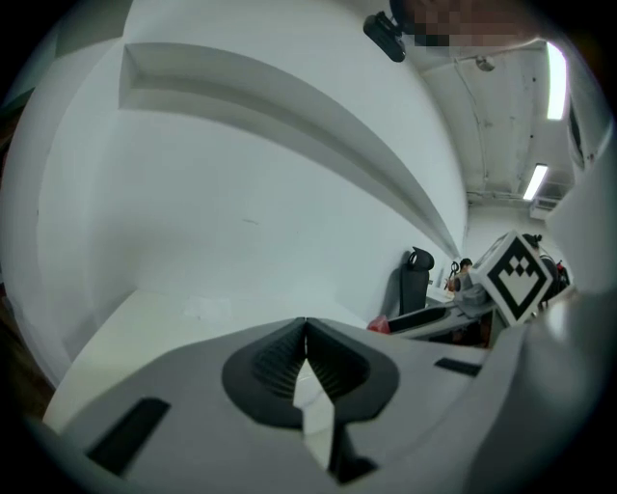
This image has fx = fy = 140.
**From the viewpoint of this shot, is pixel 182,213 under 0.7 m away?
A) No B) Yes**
B

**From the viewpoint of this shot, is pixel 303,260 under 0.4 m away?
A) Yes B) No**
B

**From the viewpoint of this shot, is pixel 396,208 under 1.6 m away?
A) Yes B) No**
A

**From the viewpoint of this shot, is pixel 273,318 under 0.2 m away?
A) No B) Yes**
A

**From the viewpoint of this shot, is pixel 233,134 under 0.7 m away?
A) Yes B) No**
A

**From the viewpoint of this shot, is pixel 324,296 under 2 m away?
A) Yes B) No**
A

